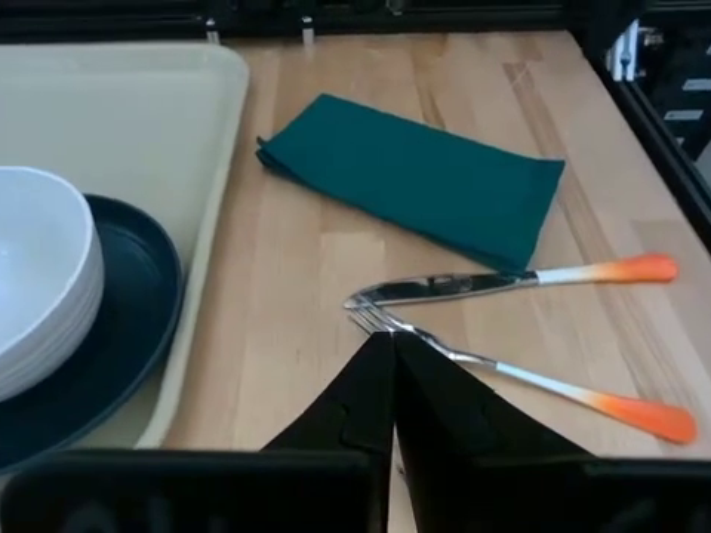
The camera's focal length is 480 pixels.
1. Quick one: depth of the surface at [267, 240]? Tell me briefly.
The depth of the surface at [267, 240] is 14.0 in.
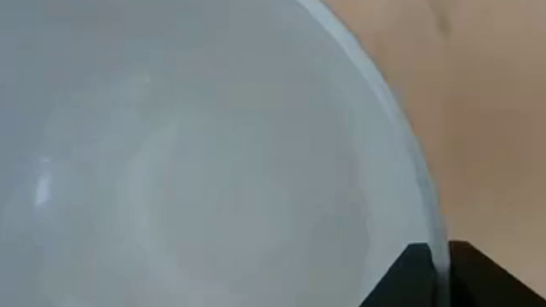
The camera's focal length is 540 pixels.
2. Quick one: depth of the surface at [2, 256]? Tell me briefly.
The depth of the surface at [2, 256] is 6.4 in.
